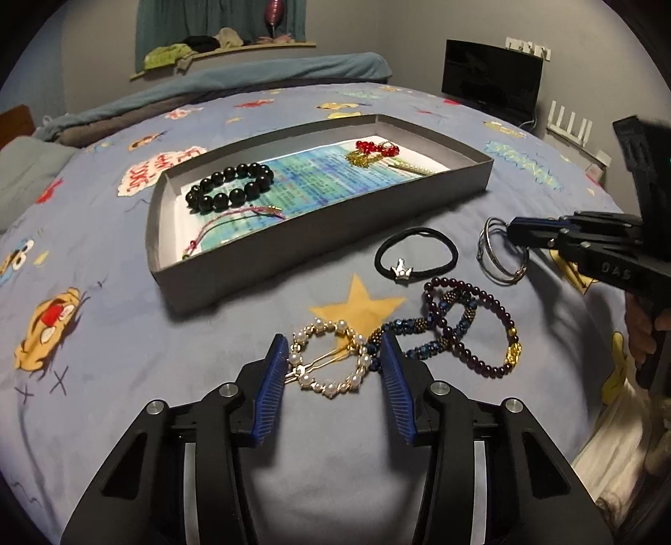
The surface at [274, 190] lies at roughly 227 millimeters from the camera.
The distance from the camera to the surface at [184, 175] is 236 millimeters.
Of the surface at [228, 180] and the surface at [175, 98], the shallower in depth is the surface at [228, 180].
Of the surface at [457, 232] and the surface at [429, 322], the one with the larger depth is the surface at [457, 232].
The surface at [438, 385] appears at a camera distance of 76 millimeters.
